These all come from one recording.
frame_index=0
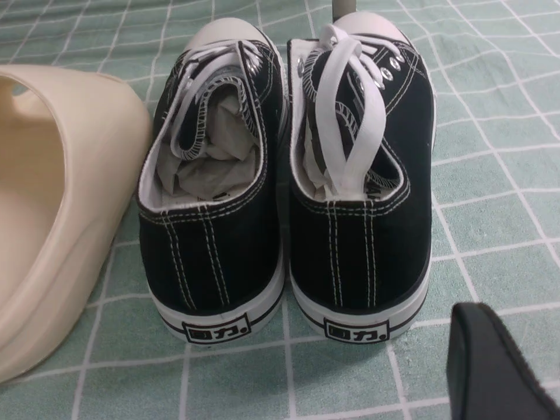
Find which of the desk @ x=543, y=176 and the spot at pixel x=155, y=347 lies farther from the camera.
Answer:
the desk @ x=543, y=176
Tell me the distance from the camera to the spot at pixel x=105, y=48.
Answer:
50.7 centimetres
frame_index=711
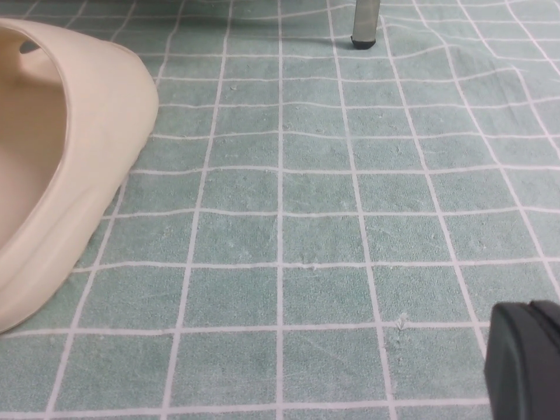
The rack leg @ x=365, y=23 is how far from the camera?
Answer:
45.2 centimetres
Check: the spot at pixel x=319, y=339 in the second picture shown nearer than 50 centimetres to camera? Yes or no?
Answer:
yes
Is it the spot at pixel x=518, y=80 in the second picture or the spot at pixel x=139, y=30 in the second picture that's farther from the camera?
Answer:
the spot at pixel x=139, y=30 in the second picture
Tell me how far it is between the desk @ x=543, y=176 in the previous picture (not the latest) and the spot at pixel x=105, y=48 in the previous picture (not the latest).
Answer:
39.6 centimetres
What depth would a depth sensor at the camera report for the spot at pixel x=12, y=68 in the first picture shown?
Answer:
30.9 centimetres
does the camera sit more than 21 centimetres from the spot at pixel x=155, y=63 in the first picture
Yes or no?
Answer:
yes
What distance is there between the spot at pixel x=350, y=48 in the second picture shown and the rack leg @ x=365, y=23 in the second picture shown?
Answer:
2.5 centimetres
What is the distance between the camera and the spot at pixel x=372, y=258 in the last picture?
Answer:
28.3 centimetres
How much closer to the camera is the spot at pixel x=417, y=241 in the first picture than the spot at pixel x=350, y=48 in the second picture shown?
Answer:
24.2 centimetres
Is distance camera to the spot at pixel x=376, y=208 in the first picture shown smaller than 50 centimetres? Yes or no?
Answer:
yes
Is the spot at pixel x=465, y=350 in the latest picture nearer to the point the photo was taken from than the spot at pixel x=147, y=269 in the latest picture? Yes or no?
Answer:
yes
